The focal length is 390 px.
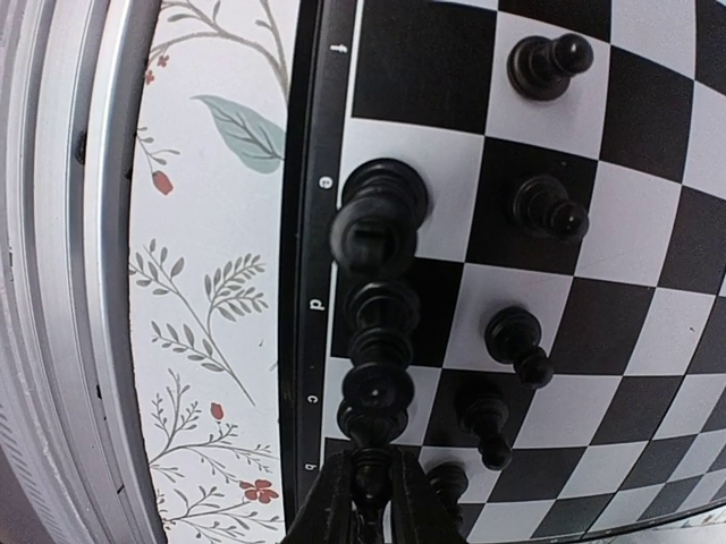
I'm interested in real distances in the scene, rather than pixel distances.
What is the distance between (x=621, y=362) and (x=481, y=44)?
101 mm

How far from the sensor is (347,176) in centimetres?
8.8

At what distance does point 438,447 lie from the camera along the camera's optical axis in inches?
4.54

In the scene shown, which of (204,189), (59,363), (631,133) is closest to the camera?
(631,133)

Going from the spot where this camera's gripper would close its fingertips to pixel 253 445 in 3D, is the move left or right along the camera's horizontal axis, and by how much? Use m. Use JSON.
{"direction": "left", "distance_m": 0.046}

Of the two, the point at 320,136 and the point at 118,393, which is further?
the point at 118,393

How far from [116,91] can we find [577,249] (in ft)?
0.480

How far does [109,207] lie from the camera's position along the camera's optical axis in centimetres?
11.2

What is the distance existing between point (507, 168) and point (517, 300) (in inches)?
1.37

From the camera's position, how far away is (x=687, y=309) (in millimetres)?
95

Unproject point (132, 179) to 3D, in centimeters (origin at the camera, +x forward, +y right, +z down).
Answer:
(10.8, -7.6, -2.9)

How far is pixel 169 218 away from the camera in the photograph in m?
0.111

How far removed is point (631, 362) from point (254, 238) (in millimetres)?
126

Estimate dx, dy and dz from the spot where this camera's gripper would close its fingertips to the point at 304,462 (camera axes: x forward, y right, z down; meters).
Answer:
(0.027, -0.022, 0.014)

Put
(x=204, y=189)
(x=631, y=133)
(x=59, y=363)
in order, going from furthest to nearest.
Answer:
1. (x=59, y=363)
2. (x=204, y=189)
3. (x=631, y=133)

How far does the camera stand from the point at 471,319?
0.326ft

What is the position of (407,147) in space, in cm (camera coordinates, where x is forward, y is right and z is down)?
(8.6, 1.0, -2.8)

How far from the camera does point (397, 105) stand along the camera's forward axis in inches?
3.25

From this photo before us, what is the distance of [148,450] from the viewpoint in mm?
149

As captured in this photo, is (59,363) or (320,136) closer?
(320,136)

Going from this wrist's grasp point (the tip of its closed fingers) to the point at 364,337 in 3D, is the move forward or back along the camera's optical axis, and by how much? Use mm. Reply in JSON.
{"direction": "back", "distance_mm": 20}

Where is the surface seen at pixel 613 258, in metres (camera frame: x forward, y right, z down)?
(0.092, 0.068, -0.003)

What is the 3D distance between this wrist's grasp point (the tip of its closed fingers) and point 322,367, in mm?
31

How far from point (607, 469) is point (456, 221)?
0.122 m

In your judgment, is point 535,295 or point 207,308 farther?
point 207,308

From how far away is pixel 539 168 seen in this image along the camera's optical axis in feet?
0.281

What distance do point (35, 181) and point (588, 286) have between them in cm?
19.1
